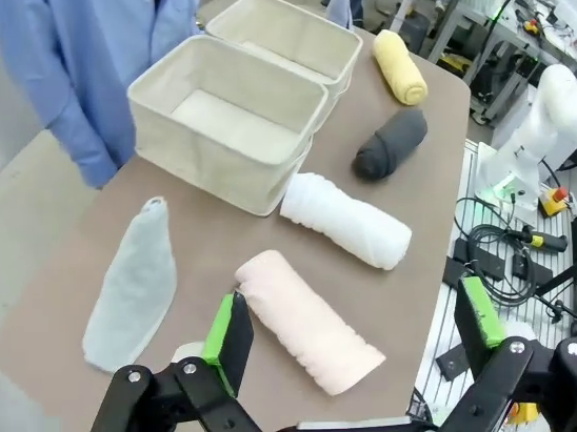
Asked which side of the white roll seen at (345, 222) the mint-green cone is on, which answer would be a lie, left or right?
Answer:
right
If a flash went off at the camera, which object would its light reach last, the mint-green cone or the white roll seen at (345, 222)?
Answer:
the white roll
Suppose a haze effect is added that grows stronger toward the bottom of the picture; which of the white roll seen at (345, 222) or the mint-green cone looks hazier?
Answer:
the mint-green cone
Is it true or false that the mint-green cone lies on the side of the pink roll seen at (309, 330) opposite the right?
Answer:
true
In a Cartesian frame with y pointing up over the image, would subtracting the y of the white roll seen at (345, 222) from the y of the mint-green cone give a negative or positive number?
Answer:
negative
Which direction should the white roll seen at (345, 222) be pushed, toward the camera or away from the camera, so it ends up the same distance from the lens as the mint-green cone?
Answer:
toward the camera
